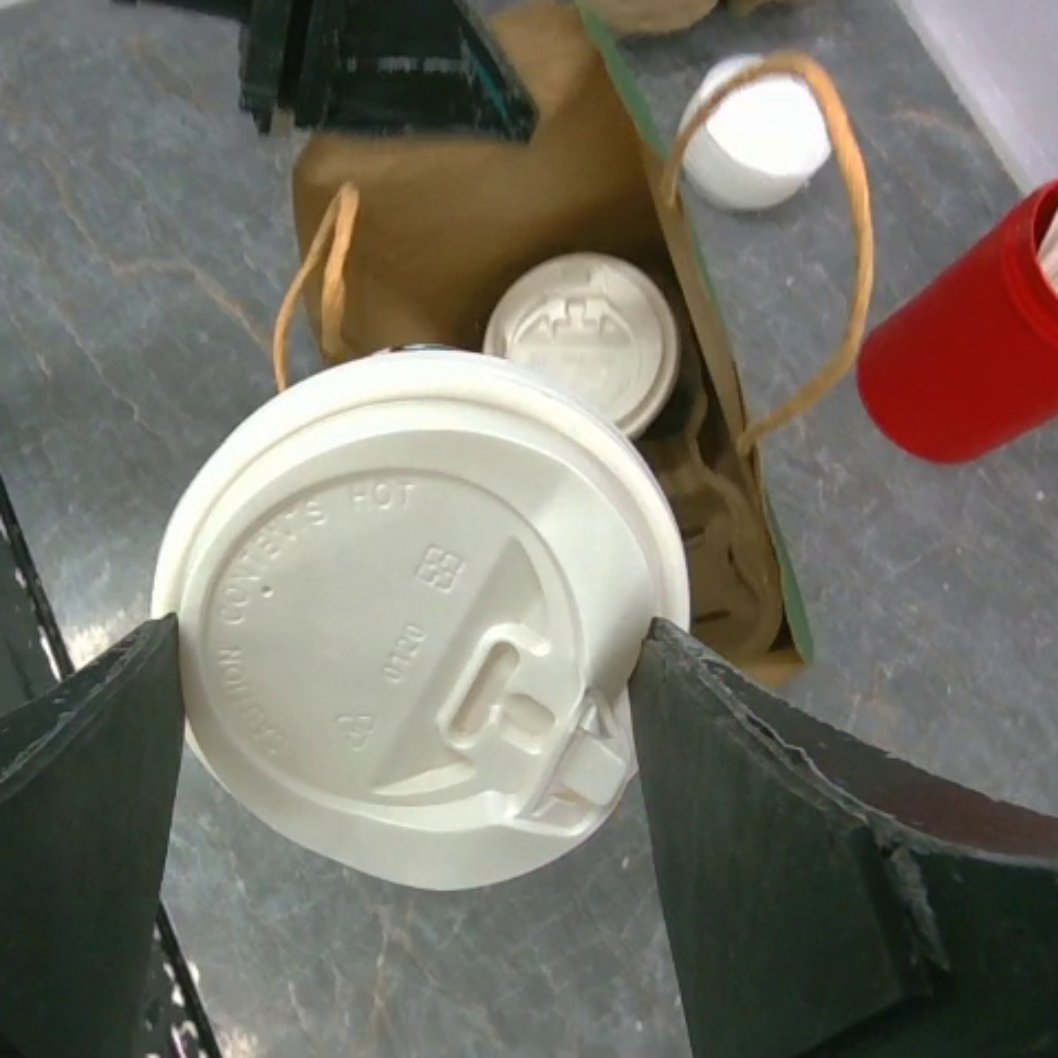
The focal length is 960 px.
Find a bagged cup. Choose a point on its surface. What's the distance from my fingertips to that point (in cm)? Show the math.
Where the fingertips would meet: at (410, 639), depth ≈ 15.0 cm
Bagged cup: at (583, 336), depth ≈ 40.2 cm
Ahead = object depth − fingertip depth = 40.2 − 15.0 = 25.2 cm
Right of the fingertips ≈ 7.0 cm
Down from the fingertips ≈ -9.9 cm
Total distance = √(ahead² + right² + down²) = √(25.2² + 7.0² + (-9.9)²) = 28.0 cm
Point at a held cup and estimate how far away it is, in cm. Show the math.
Location: (422, 585)
Edge pixels: (333, 859), (496, 358)
Size in the image = √((496 − 333)² + (859 − 358)²) = 527 px
True size ≈ 8.7 cm
Distance from the camera = focal length × true size / size in the image = 960 × 8.7 / 527 = 15.8 cm
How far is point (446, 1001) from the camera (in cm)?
47.7
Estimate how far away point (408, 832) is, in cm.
15.5
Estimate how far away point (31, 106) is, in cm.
58.7
